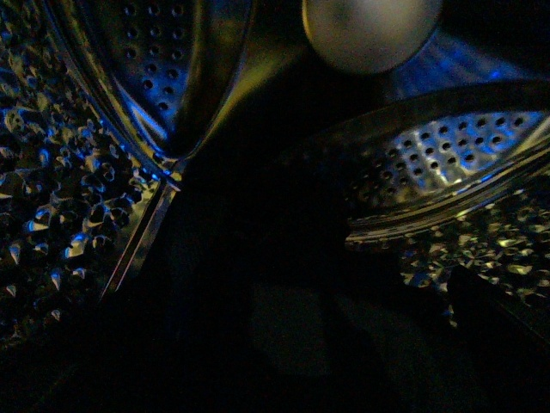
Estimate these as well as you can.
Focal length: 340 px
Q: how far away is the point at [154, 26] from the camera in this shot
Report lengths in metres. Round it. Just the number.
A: 0.28
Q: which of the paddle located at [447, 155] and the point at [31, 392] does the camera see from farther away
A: paddle located at [447, 155]
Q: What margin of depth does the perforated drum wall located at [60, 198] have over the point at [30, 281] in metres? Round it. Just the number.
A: 0.03
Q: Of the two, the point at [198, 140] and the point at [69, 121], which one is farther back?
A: point at [198, 140]
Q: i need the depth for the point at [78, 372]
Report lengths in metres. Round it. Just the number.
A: 0.06
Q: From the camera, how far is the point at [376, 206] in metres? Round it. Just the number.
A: 0.42
